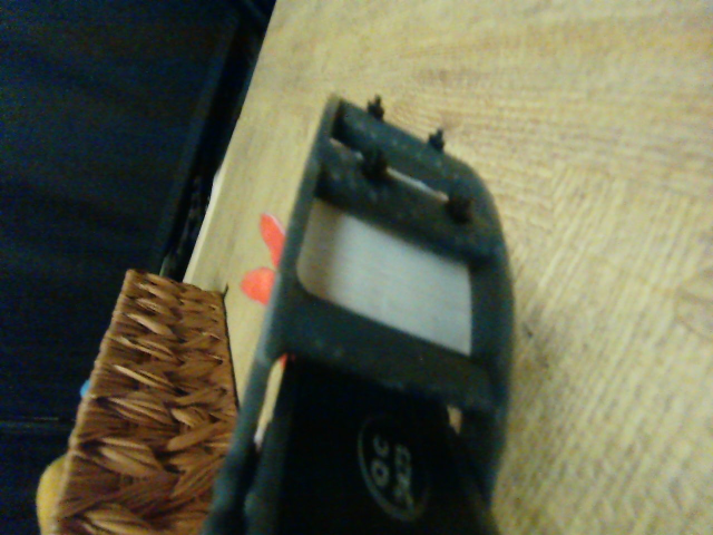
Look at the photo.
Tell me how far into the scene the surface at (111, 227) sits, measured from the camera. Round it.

Approx. 22 in

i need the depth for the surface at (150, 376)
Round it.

Approx. 9 in

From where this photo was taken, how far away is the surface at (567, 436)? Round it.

Approx. 3 in

